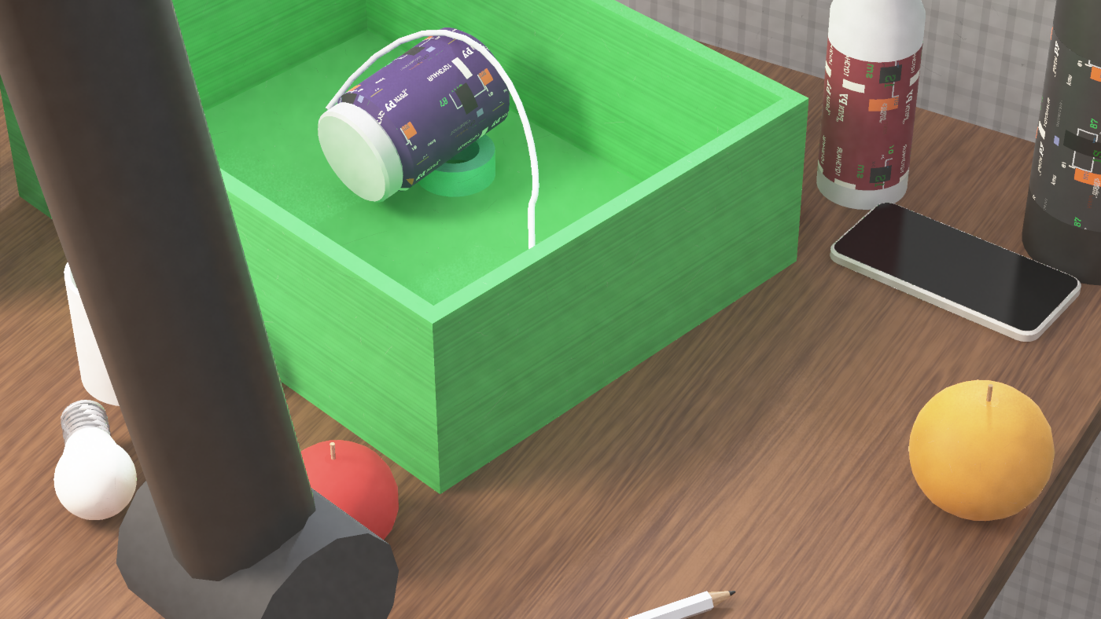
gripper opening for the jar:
7 centimetres
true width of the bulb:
4 centimetres
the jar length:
12 centimetres
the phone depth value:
144 centimetres
